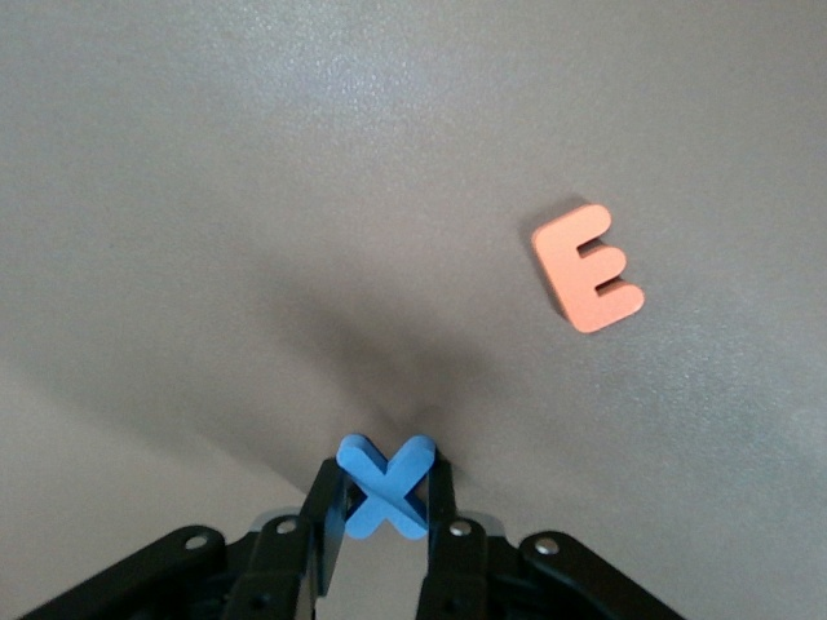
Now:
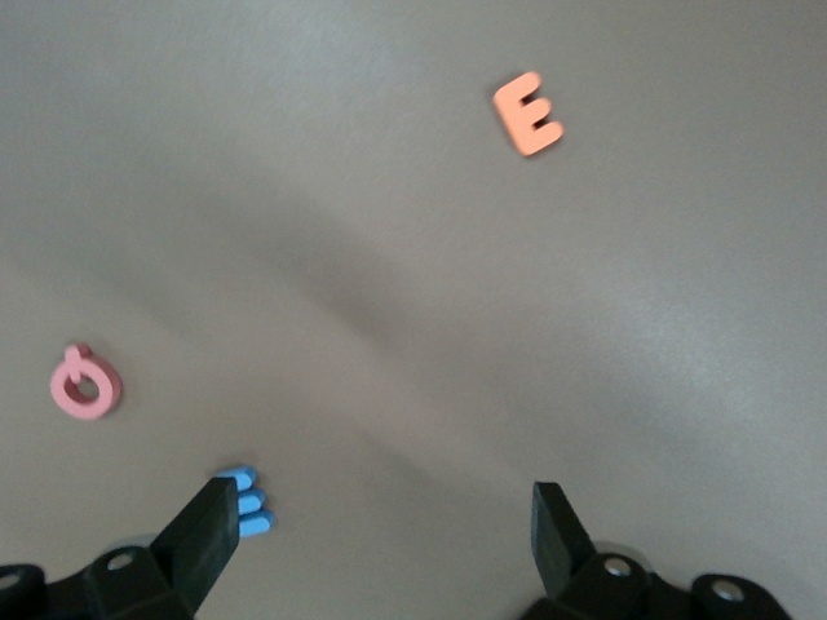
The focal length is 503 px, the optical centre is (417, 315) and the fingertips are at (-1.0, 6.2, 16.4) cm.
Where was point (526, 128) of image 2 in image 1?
[585, 291]
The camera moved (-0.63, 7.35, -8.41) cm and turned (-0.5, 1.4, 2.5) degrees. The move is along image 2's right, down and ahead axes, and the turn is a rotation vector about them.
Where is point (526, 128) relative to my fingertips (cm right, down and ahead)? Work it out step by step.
Same point in image 1: (585, 291)
Lens distortion: small
Corrected for the turn = (585, 291) rotated by (0.5, -1.4, -2.5) degrees = (570, 280)
Parallax in y = 280 - 128 = 152 px
Pixels from centre = 280 - 315 = -35 px
Depth = (focal length * move down - pixels from centre * move ahead) / parallax = (503 * 7.35 - (-35) * (-8.41)) / 152 = (3697.05 - 294.35) / 152 = 3402.7 / 152 = 22.4 cm
Right of the camera = (x - centre x) * depth / focal length = (526 - 417) * 22.4 / 503 = 4.9 cm
Down from the camera = (y - centre y) * depth / focal length = (128 - 315) * 22.4 / 503 = -8.3 cm
From the fingertips = (right, down, depth) - fingertips = (4.9, -8.3, 22.4) - (-1.0, 6.2, 16.4) = (5.9, -14.5, 6.0) cm
Is that point where the fingertips would close? no
